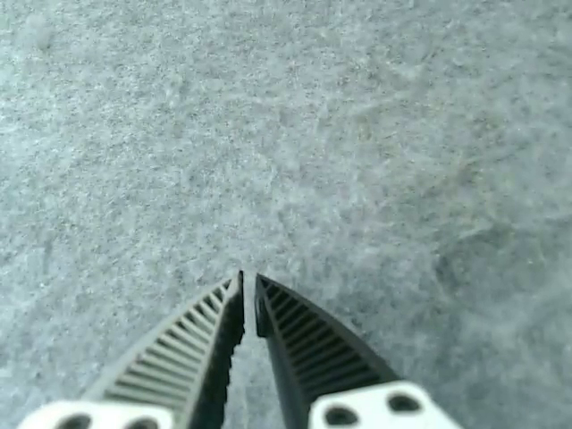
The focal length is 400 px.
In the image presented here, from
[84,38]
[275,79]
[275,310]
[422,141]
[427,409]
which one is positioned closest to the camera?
[427,409]

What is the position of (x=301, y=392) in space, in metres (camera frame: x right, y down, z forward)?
(0.003, 0.036, 0.082)

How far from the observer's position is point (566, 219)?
0.551 ft

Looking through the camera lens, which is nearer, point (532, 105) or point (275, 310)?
point (275, 310)

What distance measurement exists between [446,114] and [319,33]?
0.286 ft

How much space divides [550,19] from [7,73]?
0.317 meters

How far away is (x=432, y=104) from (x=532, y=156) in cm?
5.1

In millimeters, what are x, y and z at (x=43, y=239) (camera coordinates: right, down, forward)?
(-117, 11, 195)

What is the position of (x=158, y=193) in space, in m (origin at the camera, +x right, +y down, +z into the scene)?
(-0.062, -0.011, 0.198)

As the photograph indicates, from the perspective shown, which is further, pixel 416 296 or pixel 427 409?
pixel 416 296

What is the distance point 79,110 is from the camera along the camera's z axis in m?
0.228

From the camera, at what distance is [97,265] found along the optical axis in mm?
186

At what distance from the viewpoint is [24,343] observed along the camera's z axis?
0.174 m

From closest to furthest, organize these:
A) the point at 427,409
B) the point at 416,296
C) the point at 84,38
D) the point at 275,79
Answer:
1. the point at 427,409
2. the point at 416,296
3. the point at 275,79
4. the point at 84,38

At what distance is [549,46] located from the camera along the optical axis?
20.7 cm

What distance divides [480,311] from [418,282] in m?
0.025

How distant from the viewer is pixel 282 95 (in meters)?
0.214

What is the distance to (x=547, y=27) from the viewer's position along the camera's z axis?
0.698 feet

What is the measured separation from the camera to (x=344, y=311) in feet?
0.535

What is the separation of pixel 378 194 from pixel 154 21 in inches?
7.13

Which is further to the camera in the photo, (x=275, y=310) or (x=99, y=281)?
(x=99, y=281)

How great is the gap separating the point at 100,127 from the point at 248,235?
0.356 ft

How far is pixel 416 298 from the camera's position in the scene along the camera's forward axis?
16.2cm
